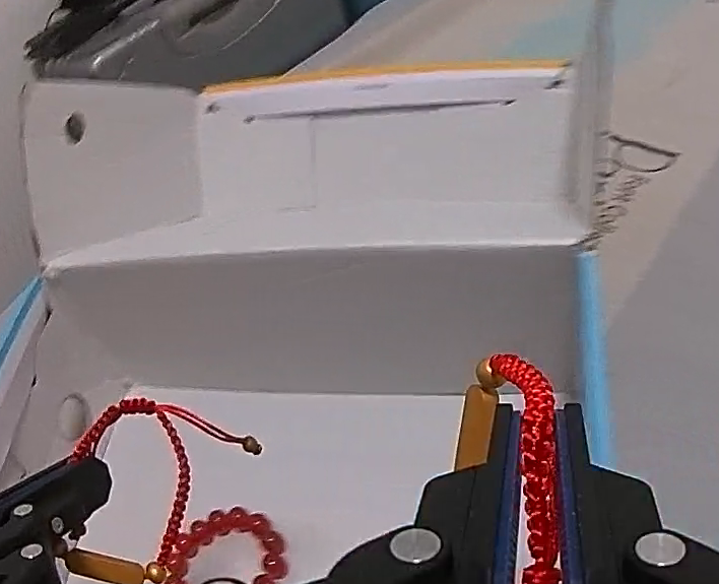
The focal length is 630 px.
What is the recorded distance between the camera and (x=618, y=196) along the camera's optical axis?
472 millimetres

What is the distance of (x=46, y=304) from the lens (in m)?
0.372

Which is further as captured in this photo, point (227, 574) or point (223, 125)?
point (223, 125)

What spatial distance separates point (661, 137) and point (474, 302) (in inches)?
13.02

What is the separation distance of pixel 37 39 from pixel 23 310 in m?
0.611

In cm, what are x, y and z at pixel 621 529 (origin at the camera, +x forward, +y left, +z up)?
(7.5, -3.4, -3.3)

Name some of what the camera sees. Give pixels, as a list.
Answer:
- gold tube bead (471, 423)

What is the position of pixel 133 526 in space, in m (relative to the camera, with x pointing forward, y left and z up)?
(0.369, 0.154, -0.147)

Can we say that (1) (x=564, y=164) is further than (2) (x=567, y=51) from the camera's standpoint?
No

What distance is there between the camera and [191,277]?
34.8cm

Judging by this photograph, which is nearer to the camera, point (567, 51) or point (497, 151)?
point (497, 151)

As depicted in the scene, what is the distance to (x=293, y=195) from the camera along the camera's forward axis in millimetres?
553

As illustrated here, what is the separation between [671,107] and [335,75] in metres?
0.333

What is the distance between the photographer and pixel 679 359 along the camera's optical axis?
34.7 centimetres

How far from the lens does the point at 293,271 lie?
1.071 feet

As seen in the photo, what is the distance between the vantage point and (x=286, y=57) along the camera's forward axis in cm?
88.8

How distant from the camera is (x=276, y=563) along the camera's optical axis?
32.4cm

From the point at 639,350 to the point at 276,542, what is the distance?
0.249 meters
